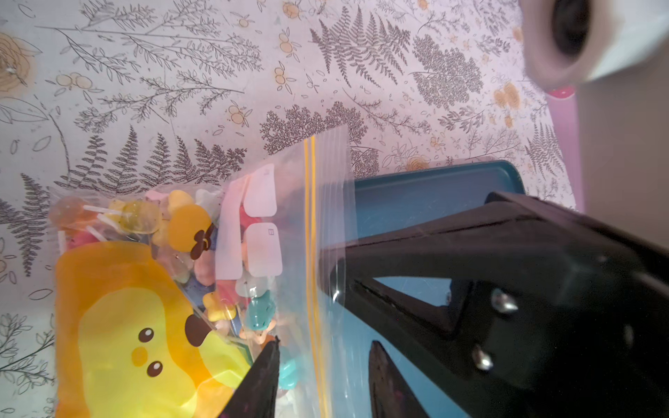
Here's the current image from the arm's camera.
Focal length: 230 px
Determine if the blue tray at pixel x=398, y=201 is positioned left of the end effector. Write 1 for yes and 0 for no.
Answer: 0
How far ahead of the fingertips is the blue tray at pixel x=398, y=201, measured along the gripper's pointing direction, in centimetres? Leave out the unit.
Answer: 17.6
